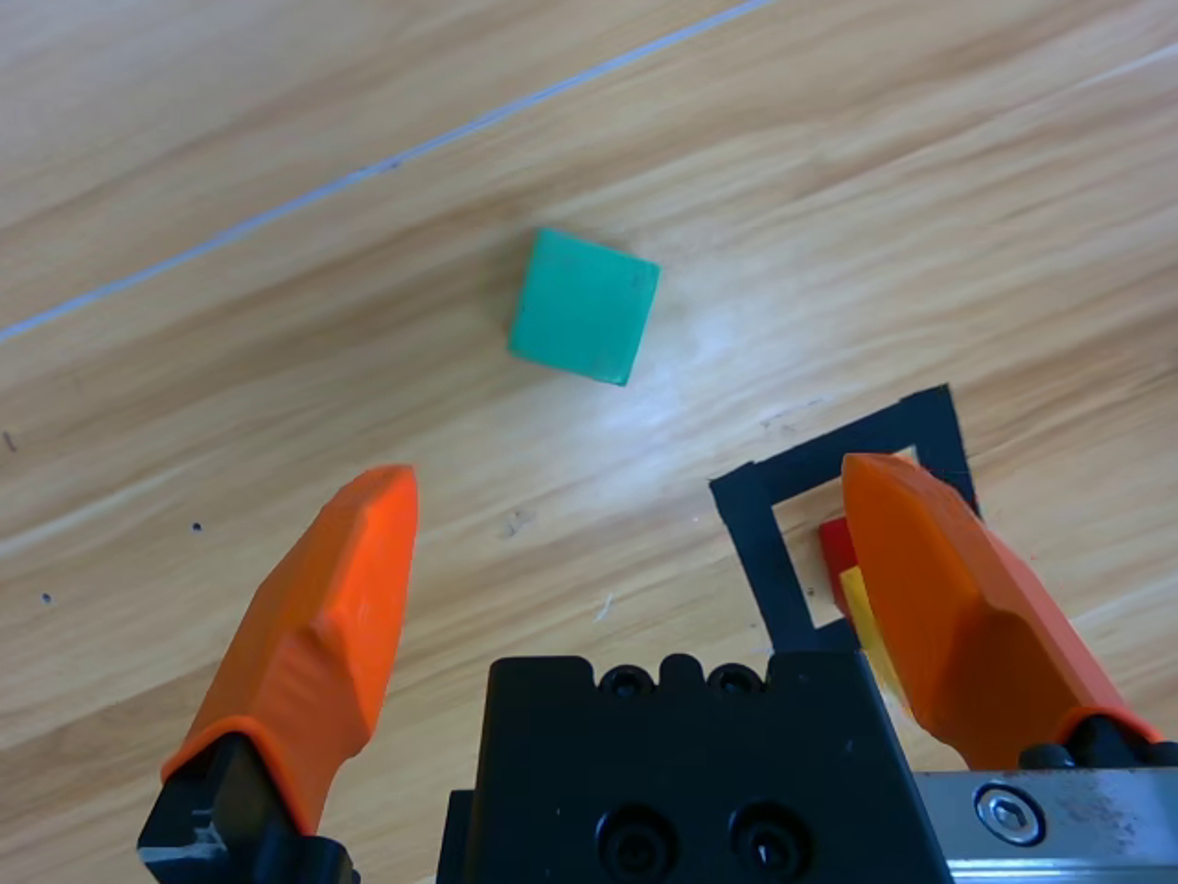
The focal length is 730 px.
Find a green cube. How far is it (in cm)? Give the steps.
Position in the image: (584, 302)
Edges: (519, 288), (644, 328)
Size in pixels = √((644 - 519)² + (328 - 288)²) = 131 px
True size ≈ 4.1 cm
Distance from the camera = focal length × true size / size in pixels = 730 × 4.1 / 131 = 22.8 cm
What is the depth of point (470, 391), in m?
0.271
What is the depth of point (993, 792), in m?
0.067
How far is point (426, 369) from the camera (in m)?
0.267
